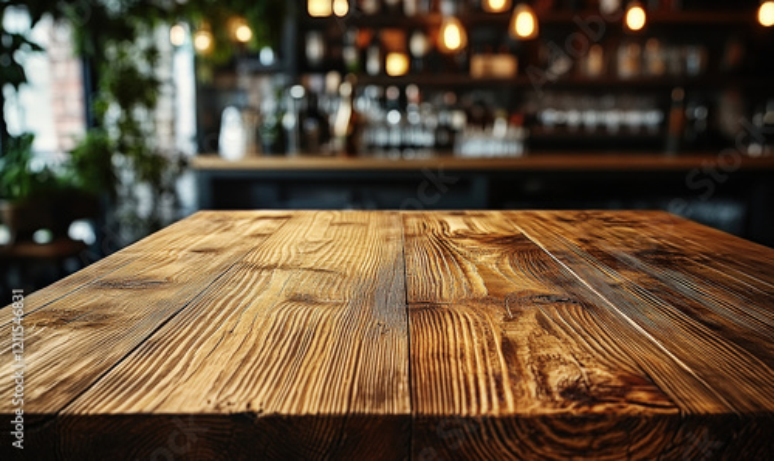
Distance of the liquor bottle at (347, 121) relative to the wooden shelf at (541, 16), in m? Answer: approx. 0.95 m
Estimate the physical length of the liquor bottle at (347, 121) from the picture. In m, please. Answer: approx. 0.31 m
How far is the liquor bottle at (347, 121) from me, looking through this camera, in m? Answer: approx. 3.55 m
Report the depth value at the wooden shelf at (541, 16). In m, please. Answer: approx. 3.76 m
